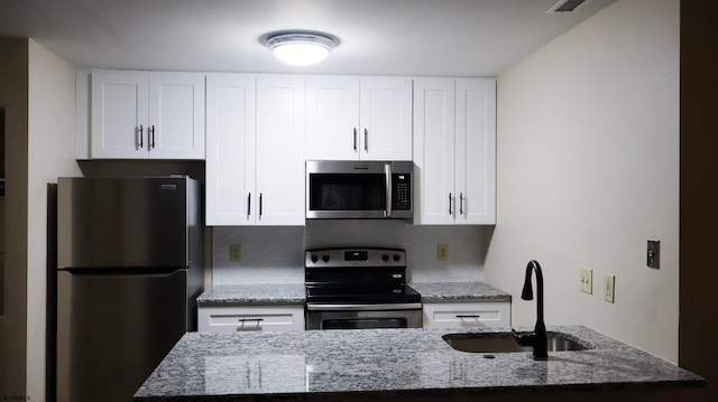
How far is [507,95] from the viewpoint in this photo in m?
3.52

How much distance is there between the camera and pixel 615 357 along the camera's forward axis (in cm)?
202

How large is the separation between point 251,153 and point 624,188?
7.16 feet

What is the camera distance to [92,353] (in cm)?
313

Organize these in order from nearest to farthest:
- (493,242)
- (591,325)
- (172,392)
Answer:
(172,392) < (591,325) < (493,242)

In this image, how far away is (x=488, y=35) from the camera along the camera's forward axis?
2.79 meters

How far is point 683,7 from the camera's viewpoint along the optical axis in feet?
6.36

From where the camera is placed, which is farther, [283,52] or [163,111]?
[163,111]

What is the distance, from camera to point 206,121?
354 cm

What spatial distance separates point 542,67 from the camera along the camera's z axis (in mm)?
3020

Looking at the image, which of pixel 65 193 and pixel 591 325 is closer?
pixel 591 325

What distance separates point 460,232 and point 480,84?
3.42ft

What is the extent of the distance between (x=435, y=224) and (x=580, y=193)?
4.07ft

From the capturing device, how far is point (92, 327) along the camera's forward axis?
10.2 ft

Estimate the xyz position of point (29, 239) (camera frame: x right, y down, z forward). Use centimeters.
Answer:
(-169, 20, 291)

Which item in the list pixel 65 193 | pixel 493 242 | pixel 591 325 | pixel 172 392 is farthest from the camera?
pixel 493 242

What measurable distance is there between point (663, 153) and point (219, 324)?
2.49 metres

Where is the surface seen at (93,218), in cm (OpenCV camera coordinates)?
(-146, 10, 313)

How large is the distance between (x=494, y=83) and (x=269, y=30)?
166 cm

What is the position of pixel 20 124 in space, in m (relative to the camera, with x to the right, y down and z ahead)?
(-1.71, -0.39, 2.88)

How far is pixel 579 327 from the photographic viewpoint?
250 centimetres

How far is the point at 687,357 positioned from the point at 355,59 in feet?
7.17

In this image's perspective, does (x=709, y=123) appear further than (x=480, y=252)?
No
